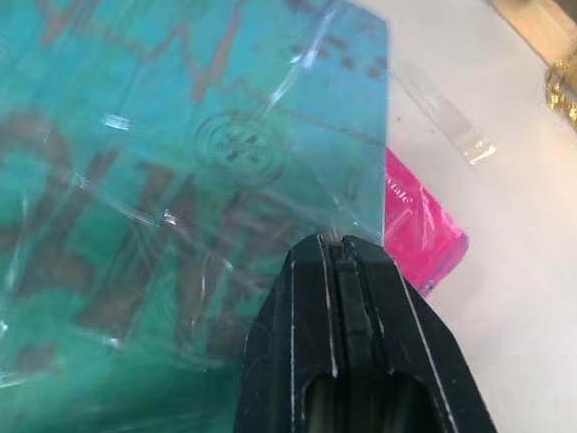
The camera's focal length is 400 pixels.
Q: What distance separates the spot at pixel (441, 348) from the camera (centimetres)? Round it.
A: 6 cm
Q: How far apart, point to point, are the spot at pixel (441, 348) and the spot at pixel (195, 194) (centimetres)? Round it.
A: 7 cm
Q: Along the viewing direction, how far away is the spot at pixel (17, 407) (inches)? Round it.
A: 3 in
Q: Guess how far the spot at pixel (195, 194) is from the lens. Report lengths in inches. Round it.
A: 4 in
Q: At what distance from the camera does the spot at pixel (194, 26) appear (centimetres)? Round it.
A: 13 cm
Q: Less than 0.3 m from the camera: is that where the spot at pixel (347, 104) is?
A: Yes
